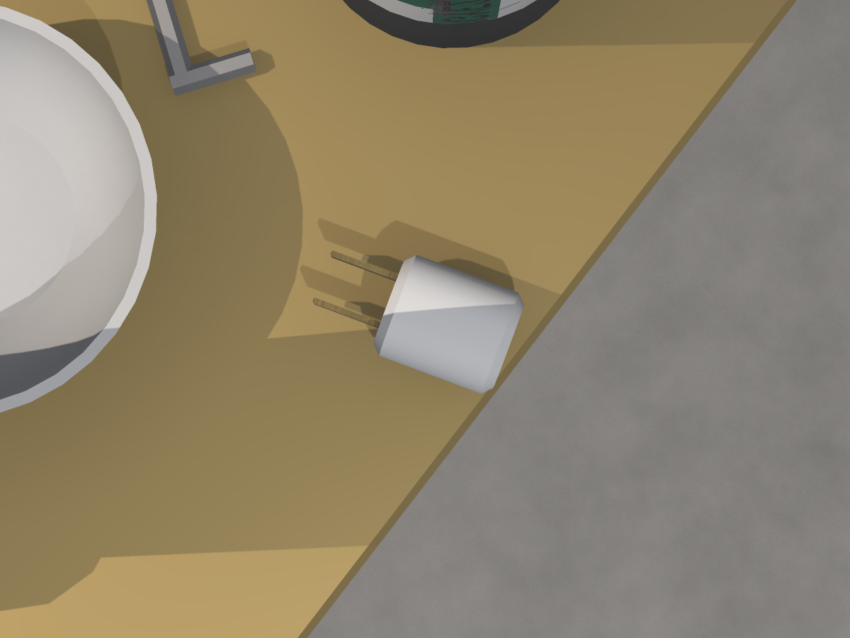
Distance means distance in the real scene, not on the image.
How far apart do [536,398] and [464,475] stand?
2.33 inches

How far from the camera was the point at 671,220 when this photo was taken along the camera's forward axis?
1449 mm

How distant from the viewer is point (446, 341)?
0.639 meters

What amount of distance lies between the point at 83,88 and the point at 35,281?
5.3cm

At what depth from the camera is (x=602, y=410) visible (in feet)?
4.740

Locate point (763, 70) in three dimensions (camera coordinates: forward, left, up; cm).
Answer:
(145.3, -19.1, 14.0)

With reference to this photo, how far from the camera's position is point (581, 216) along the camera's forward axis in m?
0.662

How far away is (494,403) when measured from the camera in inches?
56.89

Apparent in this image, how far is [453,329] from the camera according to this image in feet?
2.097

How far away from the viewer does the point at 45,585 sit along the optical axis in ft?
2.158

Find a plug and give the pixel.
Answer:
(442,322)

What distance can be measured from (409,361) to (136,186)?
81 millimetres

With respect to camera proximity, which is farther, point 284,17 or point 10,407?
point 284,17

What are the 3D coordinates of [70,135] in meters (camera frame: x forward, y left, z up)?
(0.653, 0.090, 0.047)

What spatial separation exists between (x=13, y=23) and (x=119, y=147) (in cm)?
4.0

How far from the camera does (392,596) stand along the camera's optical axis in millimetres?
1441
